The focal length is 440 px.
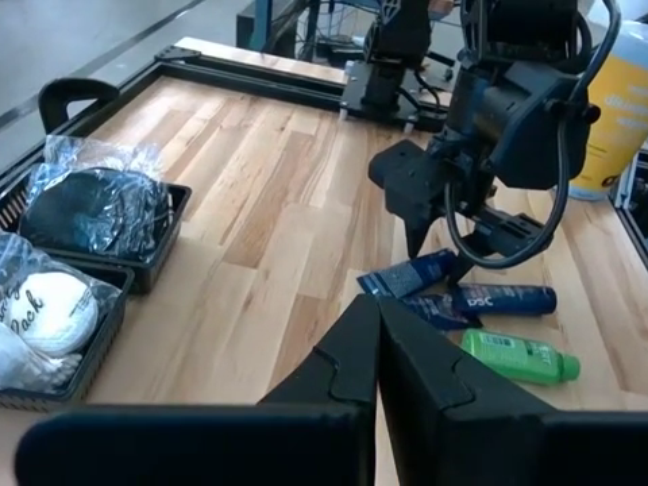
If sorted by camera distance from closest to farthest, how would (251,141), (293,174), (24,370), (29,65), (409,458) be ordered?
(409,458)
(24,370)
(293,174)
(251,141)
(29,65)

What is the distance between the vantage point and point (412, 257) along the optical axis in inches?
18.82

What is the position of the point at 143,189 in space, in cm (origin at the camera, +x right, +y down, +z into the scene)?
(-17.1, -5.1, 41.8)

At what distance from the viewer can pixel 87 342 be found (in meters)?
0.328

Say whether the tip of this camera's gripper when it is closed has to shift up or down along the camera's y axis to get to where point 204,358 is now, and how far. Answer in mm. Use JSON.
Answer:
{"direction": "down", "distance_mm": 76}

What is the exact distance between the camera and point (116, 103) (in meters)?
0.636

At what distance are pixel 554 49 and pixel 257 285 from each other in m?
0.324

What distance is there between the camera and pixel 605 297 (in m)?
0.486

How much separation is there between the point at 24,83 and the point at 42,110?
249.5cm

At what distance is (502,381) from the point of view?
0.208 ft

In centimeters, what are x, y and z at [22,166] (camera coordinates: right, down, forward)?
(-33.7, -8.5, 49.1)

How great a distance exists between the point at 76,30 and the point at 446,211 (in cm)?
376.1

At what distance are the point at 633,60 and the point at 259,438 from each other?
66.0 centimetres

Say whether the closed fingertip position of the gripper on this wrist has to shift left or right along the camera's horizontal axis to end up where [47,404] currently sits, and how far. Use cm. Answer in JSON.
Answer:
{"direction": "left", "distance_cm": 19.1}

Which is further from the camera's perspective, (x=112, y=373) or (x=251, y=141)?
(x=251, y=141)

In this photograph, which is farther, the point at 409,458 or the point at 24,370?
the point at 24,370

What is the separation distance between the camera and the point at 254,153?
609 mm

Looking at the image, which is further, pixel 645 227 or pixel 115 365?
pixel 645 227

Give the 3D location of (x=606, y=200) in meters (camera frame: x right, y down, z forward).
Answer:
(0.427, -0.064, 0.646)

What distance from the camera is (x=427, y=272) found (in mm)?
442

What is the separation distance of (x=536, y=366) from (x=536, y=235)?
0.116m

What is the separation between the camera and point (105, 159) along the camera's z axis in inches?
16.39

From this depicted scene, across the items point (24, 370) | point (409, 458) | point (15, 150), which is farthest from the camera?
point (15, 150)

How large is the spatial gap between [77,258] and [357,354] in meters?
0.348

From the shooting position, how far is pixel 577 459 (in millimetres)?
34

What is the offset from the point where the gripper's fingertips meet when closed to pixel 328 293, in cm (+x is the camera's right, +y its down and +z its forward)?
(-0.8, 3.0, 32.7)

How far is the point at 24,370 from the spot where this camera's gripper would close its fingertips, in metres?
0.281
